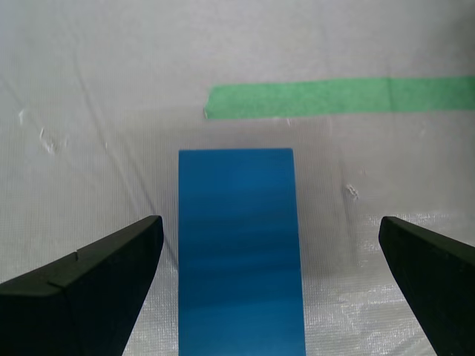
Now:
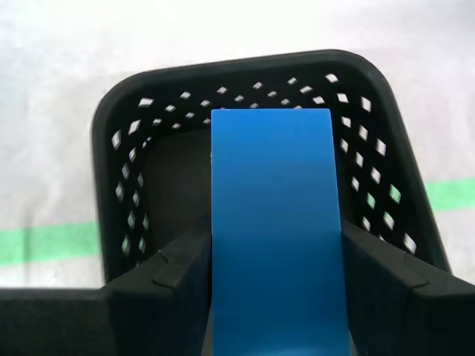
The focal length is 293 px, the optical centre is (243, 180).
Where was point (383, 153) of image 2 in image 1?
out of view
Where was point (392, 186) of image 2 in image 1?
out of view
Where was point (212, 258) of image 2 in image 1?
on the gripper
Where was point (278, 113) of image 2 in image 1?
moved
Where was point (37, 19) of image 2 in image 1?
out of view
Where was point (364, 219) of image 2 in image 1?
out of view
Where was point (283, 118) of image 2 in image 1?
moved
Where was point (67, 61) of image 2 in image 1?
out of view
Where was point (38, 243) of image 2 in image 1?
[399, 95]
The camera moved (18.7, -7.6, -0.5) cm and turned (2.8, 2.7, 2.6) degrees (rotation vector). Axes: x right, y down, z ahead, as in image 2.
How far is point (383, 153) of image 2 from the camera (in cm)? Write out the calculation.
Same point in image 1: out of view, so can't triangulate
Estimated depth ≈ 14.2 cm
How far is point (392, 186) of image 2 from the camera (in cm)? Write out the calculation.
Same point in image 1: out of view, so can't triangulate
Estimated depth ≈ 13.9 cm
